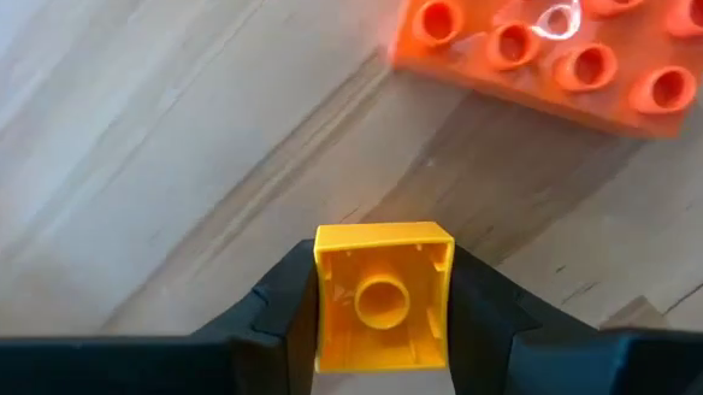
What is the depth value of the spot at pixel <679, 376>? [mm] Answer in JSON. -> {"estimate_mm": 38}
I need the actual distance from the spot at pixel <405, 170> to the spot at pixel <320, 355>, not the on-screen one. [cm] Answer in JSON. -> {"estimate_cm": 5.0}
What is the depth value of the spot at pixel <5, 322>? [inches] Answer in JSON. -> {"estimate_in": 4.7}
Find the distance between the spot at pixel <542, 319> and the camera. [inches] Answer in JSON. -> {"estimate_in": 2.6}
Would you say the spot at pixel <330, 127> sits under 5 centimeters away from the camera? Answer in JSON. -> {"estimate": false}
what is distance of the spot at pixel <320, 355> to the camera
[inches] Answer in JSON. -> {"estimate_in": 3.5}
